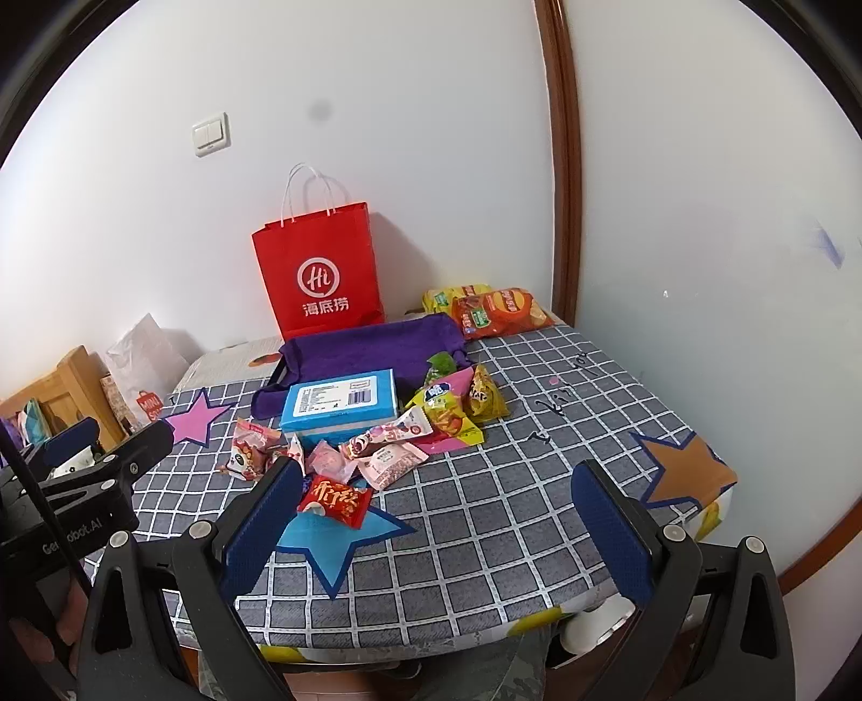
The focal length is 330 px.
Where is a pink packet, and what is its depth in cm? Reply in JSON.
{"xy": [393, 461], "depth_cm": 37.5}
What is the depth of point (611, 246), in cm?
62.9
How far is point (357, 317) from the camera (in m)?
0.663
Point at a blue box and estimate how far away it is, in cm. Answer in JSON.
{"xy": [333, 410], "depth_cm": 40.2}
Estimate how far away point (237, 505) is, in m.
0.077
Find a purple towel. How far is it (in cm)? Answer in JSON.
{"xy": [402, 346], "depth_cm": 63.5}
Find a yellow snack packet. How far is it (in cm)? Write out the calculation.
Location: (486, 400)
Endpoints: (473, 369), (491, 419)
Apparent span = √((491 − 473)² + (419 − 369)²) = 53 px
Real span ≈ 7.0 cm
Distance from the camera = focal length × real span ÷ apparent span = 330 × 7.0 ÷ 53 = 43.6 cm
